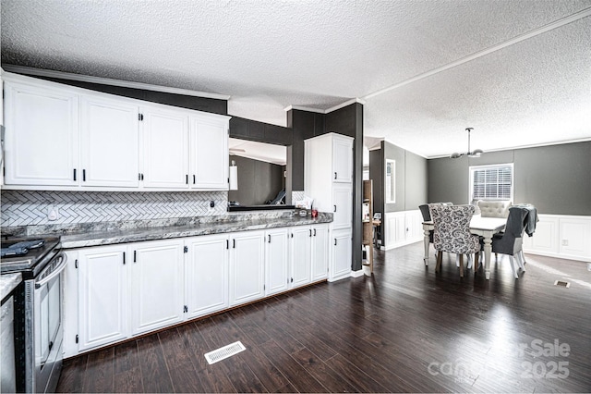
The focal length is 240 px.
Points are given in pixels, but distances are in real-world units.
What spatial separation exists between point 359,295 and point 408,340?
3.33 ft

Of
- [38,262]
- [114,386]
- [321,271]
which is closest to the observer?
[38,262]

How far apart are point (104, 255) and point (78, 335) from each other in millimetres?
631

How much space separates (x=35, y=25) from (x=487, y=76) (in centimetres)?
434

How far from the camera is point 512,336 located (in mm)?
2223

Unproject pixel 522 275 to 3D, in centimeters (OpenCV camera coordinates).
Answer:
(374, 129, 398)

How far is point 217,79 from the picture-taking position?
2.87 meters

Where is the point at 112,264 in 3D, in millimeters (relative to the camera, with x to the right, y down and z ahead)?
(-1546, 572, 2037)

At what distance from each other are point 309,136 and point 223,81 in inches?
67.5

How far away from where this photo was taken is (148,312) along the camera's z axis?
2.21 m

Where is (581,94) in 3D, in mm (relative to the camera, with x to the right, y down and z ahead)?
(3729, -1331, 3152)

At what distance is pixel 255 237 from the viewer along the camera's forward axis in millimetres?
2854

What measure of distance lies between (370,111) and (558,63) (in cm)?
218

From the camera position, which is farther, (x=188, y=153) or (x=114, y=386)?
(x=188, y=153)

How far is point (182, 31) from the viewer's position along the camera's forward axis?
6.66 feet

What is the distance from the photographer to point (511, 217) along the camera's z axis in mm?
3736

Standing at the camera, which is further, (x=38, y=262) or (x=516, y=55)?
(x=516, y=55)

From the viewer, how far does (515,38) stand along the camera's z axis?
216 centimetres

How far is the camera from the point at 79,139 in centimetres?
222

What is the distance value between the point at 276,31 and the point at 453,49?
5.66 feet

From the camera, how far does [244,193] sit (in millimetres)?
4953

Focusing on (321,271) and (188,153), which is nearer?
(188,153)

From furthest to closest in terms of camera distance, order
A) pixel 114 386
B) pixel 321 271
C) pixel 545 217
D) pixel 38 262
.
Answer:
pixel 545 217 > pixel 321 271 > pixel 114 386 > pixel 38 262
